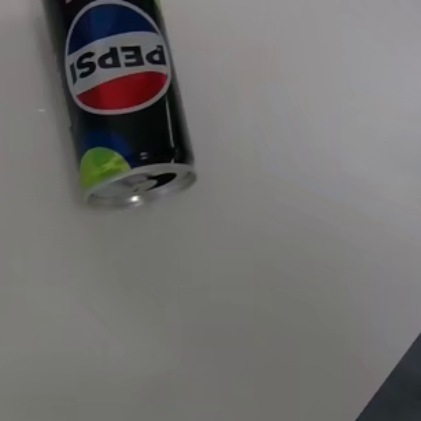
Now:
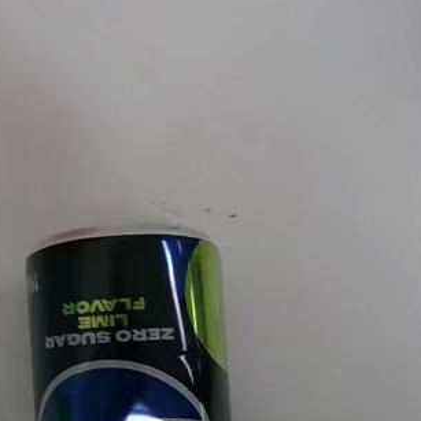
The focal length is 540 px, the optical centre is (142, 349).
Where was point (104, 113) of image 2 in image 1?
out of view
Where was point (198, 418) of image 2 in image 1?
[156, 33]
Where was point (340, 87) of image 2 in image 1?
out of view
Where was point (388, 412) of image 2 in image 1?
[262, 84]
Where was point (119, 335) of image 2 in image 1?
out of view
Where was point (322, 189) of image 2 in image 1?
out of view
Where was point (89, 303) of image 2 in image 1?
out of view
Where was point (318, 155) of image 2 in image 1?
out of view
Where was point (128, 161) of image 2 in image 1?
out of view
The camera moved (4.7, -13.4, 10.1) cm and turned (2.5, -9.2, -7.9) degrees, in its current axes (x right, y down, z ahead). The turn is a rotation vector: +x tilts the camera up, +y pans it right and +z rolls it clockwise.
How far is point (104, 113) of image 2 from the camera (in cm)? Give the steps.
Same point in image 1: out of view, so can't triangulate
Estimated depth ≈ 17.5 cm
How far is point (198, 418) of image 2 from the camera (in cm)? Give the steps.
Same point in image 1: (156, 33)
Lens distortion: small
Without the rotation = (156, 33) rotated by (-2.5, 9.2, 7.9) degrees = (284, 68)
Shift in y = 68 - 418 = -350 px
Pixels from centre = 68 - 349 = -281 px
Depth = (focal length × move down - pixels from centre × move ahead) / shift = (540 × (-13.4) - (-281) × 10.1) / (-350) = (-7236 - (-2838.1)) / (-350) = -4397.9 / (-350) = 12.6 cm
